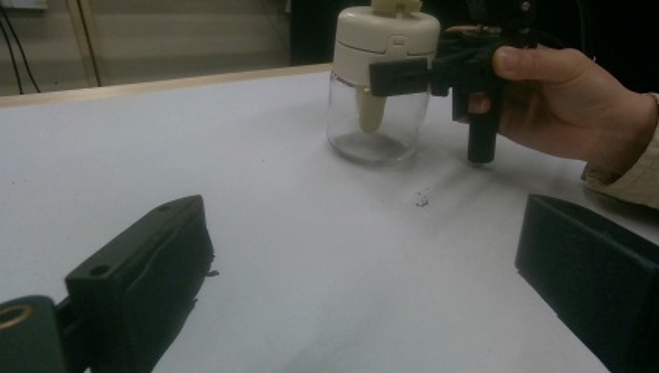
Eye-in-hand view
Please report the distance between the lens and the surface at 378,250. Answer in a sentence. It's roughly 0.7 feet from the lens.
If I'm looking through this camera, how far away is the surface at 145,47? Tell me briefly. 4.4 feet from the camera.
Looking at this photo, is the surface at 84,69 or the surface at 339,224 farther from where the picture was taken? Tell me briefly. the surface at 84,69
